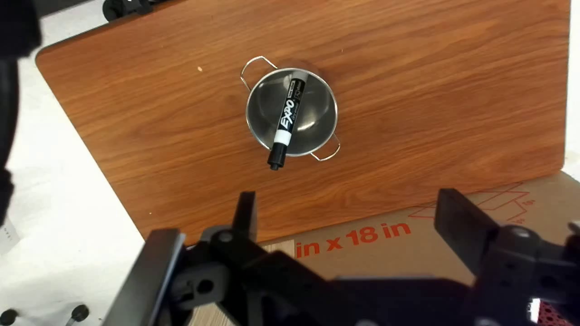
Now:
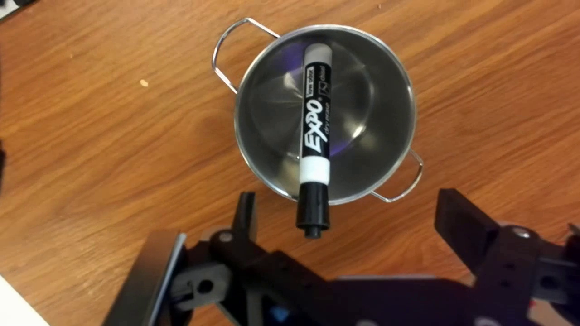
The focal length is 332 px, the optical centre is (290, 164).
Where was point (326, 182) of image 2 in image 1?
[286, 144]
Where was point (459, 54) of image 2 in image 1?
[384, 86]
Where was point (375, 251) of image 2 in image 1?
[318, 191]
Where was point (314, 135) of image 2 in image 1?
[286, 119]
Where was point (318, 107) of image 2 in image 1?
[291, 105]
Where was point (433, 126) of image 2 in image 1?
[363, 124]
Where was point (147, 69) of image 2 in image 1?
[203, 61]
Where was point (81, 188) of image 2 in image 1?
[152, 121]
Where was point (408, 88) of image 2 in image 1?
[336, 105]
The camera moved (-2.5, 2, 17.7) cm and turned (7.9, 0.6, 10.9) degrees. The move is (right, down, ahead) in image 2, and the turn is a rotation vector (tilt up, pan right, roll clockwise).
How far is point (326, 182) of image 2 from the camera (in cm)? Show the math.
Match in image 1: (286, 144)
Lens distortion: small
With the camera's turn undone = (286, 144) rotated by (-7.9, -0.6, -10.9) degrees = (283, 191)
Disparity in x = 283 - 326 = -43 px
Pixels from centre = 283 - 290 = -7 px
Depth = (focal length · move right - pixels from centre · move ahead) / disparity = (332 · (-2.5) - (-7) · 17.7) / (-43) = (-830 - (-123.9)) / (-43) = -706.1 / (-43) = 16.4 cm
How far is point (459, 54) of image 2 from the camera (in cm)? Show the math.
Match in image 1: (384, 86)
Lens distortion: small
With the camera's turn undone = (384, 86) rotated by (-7.9, -0.6, -10.9) degrees = (366, 118)
Disparity in x = 366 - 459 = -93 px
Pixels from centre = 366 - 290 = 76 px
Depth = (focal length · move right - pixels from centre · move ahead) / disparity = (332 · (-2.5) - 76 · 17.7) / (-93) = (-830 - 1345.2) / (-93) = -2175.2 / (-93) = 23.4 cm
